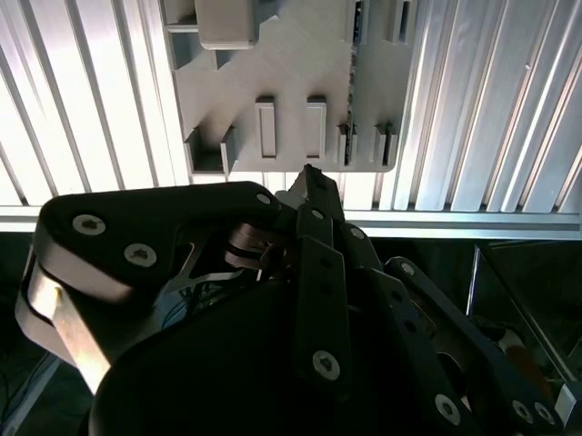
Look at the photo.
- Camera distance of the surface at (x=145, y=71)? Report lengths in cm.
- Maybe 32.6 cm.
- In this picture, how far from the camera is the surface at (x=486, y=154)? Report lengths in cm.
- Around 36.0 cm.
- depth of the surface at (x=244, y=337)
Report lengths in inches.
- Approximately 3.0 in.
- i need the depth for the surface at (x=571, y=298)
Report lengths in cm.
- It's about 139.4 cm away.
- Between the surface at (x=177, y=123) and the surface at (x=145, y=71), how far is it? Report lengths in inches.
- Looks like 2.1 in.
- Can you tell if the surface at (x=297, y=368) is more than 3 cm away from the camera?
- yes
